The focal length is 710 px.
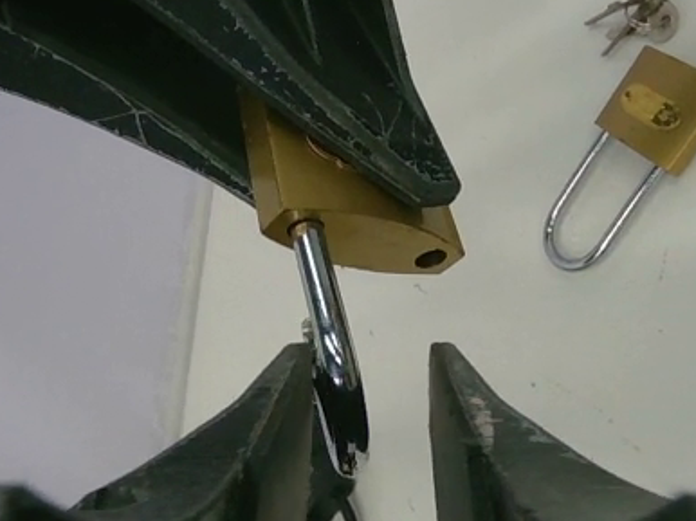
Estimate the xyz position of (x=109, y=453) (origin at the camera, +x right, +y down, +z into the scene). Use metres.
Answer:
(-0.240, 0.194, 0.715)

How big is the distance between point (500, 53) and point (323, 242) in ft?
1.175

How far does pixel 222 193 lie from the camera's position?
803 millimetres

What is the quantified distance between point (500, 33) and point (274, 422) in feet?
1.330

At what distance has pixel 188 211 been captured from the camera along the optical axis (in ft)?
2.685

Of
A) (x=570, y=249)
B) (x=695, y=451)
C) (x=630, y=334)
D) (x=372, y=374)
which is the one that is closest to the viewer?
(x=695, y=451)

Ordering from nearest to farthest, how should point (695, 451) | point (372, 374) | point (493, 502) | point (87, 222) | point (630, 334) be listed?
point (493, 502) < point (695, 451) < point (630, 334) < point (372, 374) < point (87, 222)

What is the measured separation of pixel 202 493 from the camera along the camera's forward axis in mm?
75

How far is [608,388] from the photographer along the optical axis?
0.326 meters

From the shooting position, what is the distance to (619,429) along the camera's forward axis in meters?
0.317

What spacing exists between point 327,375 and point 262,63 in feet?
0.187

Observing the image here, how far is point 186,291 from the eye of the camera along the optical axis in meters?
0.796

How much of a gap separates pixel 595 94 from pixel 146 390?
55.8 centimetres

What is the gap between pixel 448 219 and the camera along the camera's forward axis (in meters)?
0.152

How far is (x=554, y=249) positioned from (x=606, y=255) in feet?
0.106

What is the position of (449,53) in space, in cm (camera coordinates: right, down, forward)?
(7.2, -14.6, 49.4)

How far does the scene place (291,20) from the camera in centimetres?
14.1

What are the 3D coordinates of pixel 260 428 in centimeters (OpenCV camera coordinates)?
(-1.2, 2.3, 9.7)

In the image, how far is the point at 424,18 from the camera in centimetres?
53.1

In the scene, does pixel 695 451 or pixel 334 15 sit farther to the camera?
pixel 695 451

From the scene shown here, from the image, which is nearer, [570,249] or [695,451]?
[695,451]

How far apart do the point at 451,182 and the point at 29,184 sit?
679 millimetres

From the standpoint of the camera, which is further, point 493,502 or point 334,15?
point 334,15
